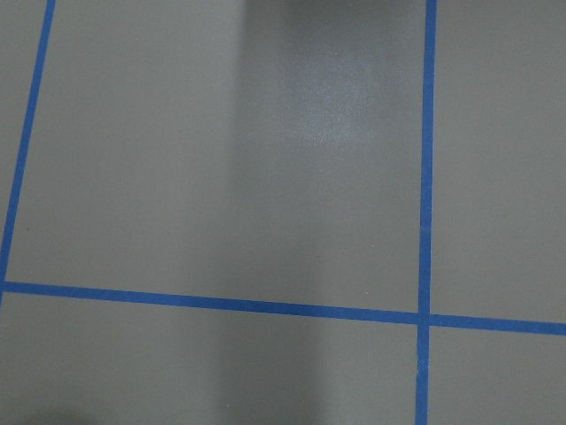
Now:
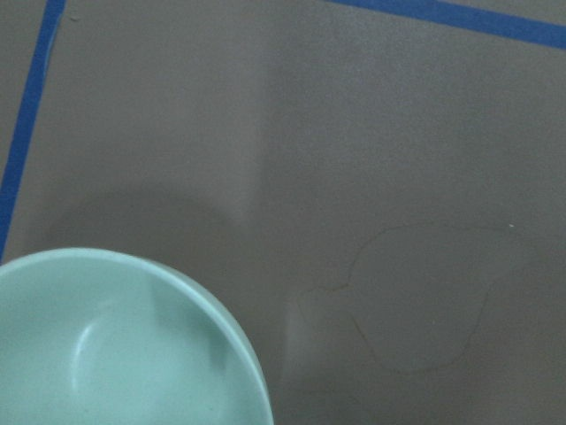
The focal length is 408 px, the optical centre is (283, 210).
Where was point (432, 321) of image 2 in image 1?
out of view
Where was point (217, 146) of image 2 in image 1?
[79, 384]
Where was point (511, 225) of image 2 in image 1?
[227, 404]
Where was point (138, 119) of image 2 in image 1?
[39, 376]
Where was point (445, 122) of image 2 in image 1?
[189, 355]
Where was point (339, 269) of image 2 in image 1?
out of view
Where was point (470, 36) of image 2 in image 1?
[195, 310]
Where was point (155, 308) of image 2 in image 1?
out of view
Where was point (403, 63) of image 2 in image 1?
[166, 328]
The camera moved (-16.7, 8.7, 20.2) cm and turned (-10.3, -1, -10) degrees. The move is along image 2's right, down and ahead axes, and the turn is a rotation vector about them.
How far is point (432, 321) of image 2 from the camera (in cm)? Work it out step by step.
In image 1: out of view, so can't triangulate
Depth by eye ≈ 18.4 cm
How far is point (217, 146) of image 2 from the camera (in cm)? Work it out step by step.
In image 1: (79, 384)
Lens distortion: small
With the camera's turn undone = (79, 384) rotated by (10.3, 1, 10) degrees = (78, 268)
Shift in x = 78 − 217 = -139 px
Pixels from centre = 78 − 283 = -205 px
Depth = (focal length × move right − pixels from centre × move ahead) / shift = (408 × (-16.7) − (-205) × 20.2) / (-139) = (-6813.6 − (-4141)) / (-139) = -2672.6 / (-139) = 19.2 cm
